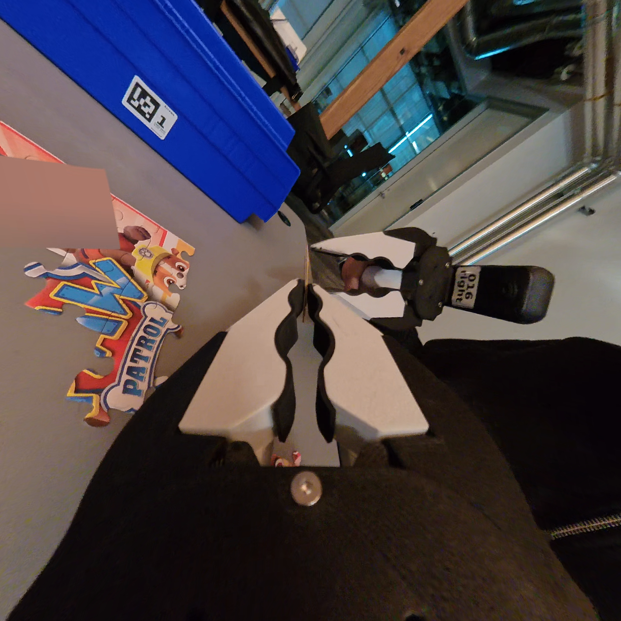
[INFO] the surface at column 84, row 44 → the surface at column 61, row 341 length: 259 mm
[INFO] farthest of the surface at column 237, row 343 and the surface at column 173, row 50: The surface at column 173, row 50
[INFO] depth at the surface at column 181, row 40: 212 mm
